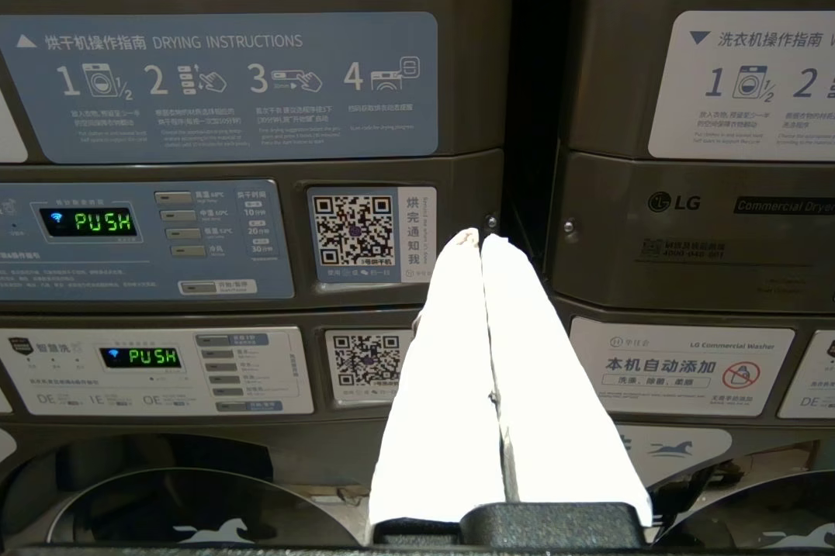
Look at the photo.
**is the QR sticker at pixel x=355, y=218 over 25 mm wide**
Yep

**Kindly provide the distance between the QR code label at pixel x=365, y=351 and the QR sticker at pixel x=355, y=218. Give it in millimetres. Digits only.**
135

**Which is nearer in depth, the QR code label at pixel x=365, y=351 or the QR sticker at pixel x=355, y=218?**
QR sticker

